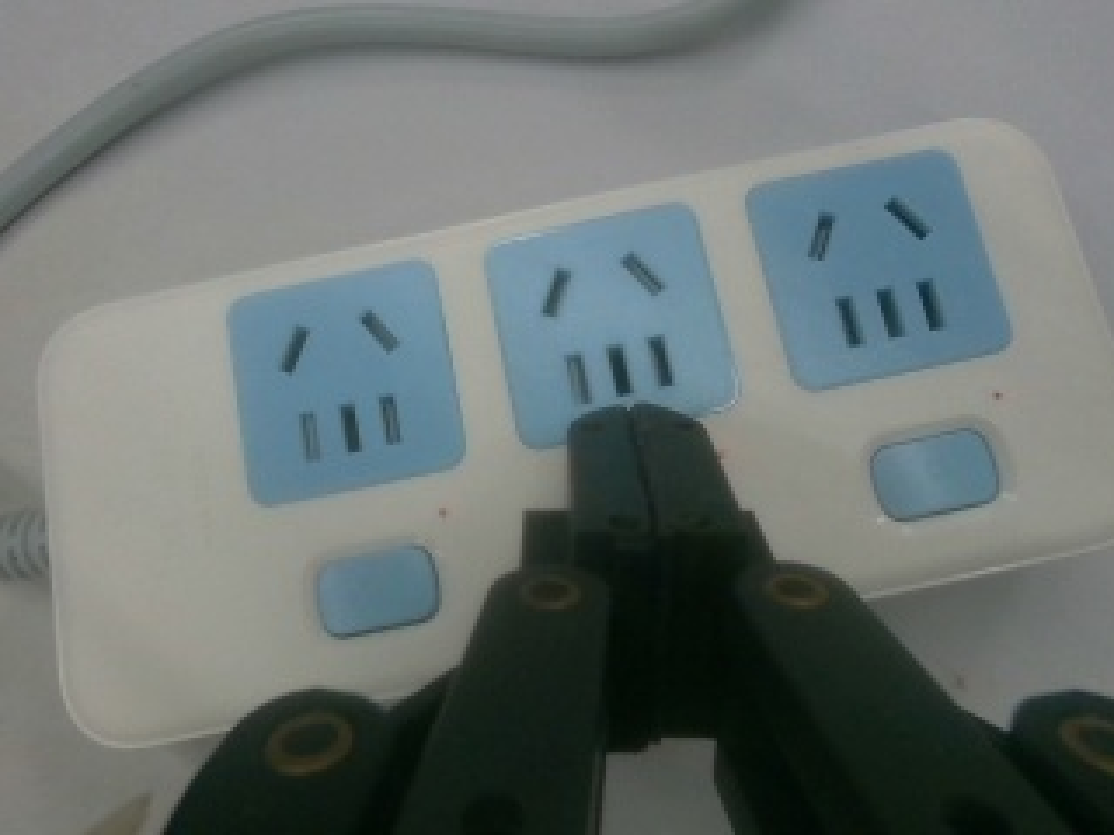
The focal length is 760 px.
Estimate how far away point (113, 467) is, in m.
0.117
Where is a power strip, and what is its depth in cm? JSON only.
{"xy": [311, 412], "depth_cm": 11.6}
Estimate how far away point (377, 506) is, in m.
0.113
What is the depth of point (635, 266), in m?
0.117
